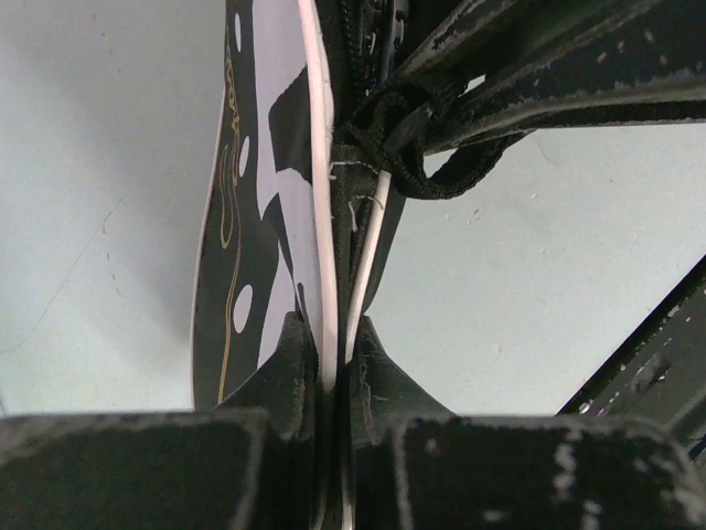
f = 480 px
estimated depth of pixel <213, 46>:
0.325 m
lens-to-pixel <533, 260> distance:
0.288 m
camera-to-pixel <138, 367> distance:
0.327 m
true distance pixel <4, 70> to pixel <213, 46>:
0.169 m
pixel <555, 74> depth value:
0.076 m
